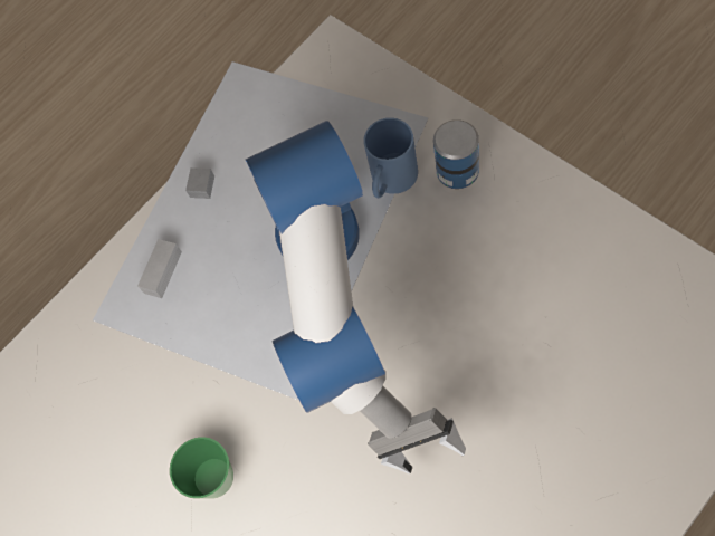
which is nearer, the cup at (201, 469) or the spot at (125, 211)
The cup at (201, 469)

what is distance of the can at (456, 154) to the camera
Around 4.9 ft

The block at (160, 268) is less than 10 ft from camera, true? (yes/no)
Yes

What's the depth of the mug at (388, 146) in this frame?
Around 5.3 ft

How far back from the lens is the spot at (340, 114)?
Around 5.5 ft

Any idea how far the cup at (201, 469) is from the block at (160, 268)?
Around 1.1 ft

